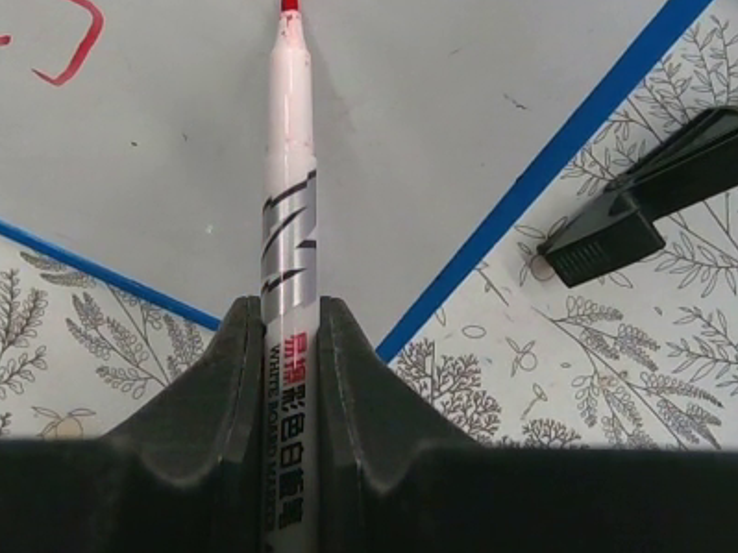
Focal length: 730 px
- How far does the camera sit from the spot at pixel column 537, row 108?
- approx. 14cm
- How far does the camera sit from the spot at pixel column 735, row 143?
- approx. 20cm
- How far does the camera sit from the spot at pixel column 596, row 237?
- approx. 21cm
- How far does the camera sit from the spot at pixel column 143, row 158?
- approx. 18cm
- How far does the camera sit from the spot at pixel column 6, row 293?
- approx. 22cm
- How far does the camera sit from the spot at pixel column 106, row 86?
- approx. 16cm
